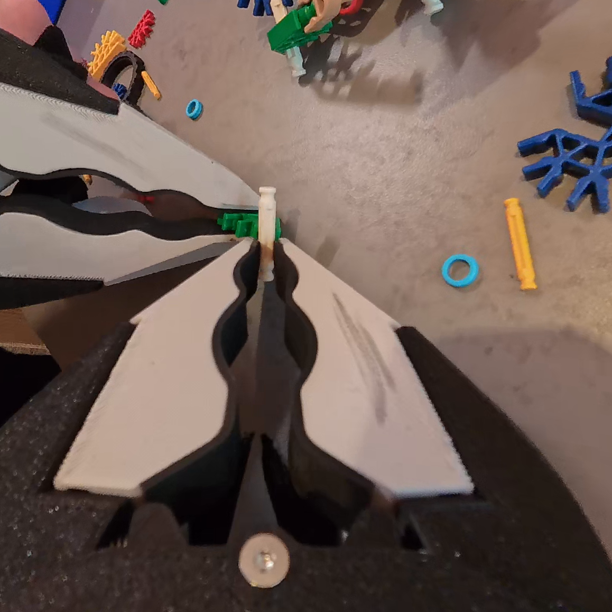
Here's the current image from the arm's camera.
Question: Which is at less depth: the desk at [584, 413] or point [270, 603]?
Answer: point [270, 603]

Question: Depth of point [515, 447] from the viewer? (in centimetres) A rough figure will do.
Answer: 7 centimetres

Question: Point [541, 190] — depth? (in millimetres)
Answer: 115 millimetres

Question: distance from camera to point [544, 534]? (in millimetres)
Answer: 63 millimetres

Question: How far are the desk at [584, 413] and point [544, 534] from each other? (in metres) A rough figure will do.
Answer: 0.06 metres

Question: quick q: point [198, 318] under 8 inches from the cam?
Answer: yes

